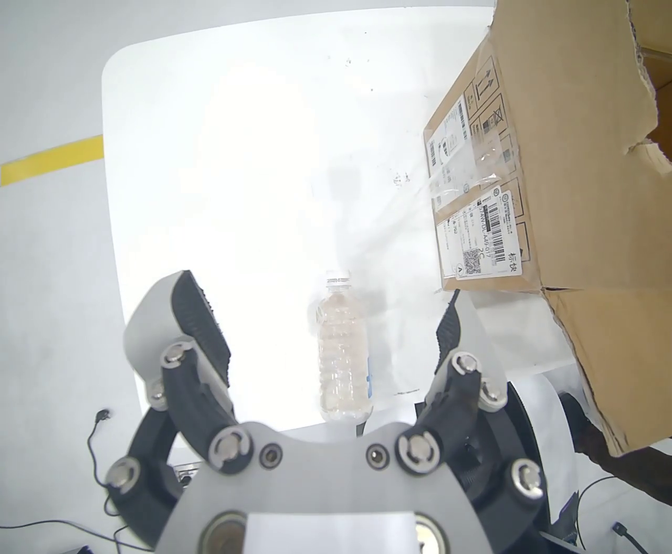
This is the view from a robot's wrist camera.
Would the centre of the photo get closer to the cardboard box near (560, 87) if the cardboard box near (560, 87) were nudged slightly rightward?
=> no
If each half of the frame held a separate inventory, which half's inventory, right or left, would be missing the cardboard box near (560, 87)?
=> left
